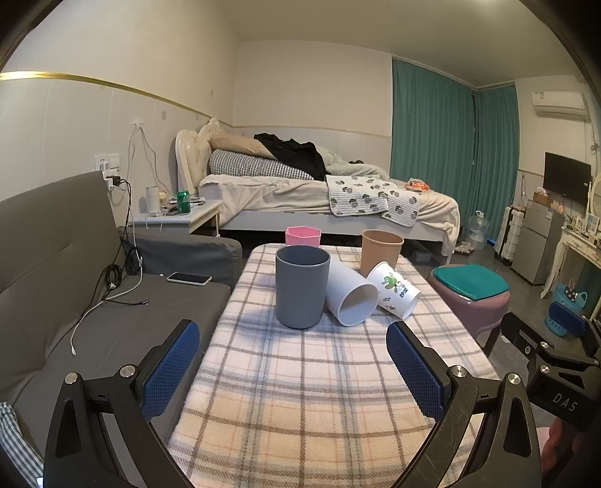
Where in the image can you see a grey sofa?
(56, 263)

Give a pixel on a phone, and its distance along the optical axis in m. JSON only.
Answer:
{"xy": [189, 278], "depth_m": 0.777}

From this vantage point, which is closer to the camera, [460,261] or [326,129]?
[460,261]

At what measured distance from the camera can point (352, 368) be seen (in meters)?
0.244

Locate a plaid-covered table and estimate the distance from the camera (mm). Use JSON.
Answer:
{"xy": [301, 394], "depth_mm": 210}

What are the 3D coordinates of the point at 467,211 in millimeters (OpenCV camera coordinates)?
(2819, -724, 2871)

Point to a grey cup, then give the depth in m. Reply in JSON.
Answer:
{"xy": [301, 286], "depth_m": 0.277}

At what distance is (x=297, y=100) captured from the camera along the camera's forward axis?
2.433 m

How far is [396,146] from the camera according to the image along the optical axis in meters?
2.629

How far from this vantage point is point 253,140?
1.653 meters

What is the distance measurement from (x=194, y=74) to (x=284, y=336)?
2.033m

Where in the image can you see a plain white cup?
[351,297]

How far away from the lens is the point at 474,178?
2652 millimetres

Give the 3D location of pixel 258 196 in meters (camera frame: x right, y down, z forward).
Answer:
(-0.213, -0.392, 1.455)

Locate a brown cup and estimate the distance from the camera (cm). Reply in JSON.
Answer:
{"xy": [381, 250], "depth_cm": 40.9}

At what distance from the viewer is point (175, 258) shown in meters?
0.793

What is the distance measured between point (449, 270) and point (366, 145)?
2.570 metres

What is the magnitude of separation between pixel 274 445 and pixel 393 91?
3.521 m

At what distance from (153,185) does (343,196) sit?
3.917 feet

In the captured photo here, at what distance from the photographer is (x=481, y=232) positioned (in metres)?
2.080

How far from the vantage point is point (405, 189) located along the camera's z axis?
1.605 m

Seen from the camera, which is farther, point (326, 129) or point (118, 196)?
point (326, 129)
